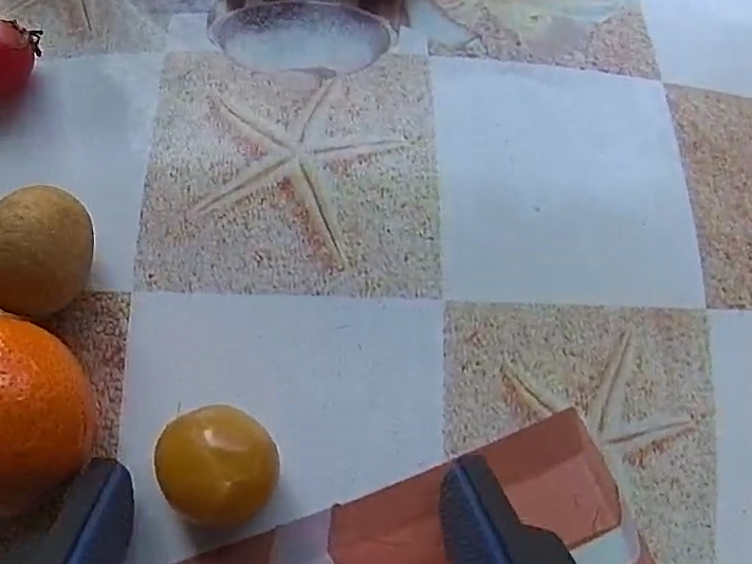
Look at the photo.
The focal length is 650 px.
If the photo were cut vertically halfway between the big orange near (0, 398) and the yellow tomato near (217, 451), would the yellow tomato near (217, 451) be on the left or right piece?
Right
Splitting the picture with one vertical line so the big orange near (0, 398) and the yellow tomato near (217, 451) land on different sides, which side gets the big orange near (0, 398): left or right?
Left
